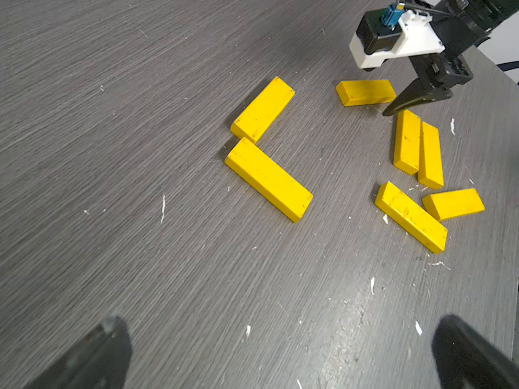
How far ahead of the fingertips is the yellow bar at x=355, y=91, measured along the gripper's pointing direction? It's 0.348 m.
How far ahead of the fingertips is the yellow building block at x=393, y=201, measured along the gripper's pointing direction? It's 0.235 m.
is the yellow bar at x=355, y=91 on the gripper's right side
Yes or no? yes
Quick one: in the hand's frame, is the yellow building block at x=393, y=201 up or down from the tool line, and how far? It's 0.117 m down.
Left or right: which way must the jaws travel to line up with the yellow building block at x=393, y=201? I'd say right.
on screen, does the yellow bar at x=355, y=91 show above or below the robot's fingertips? The yellow bar at x=355, y=91 appears above the robot's fingertips in the shot.
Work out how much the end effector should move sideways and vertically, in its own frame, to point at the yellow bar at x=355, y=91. Move 0.106 m right and 0.033 m down.
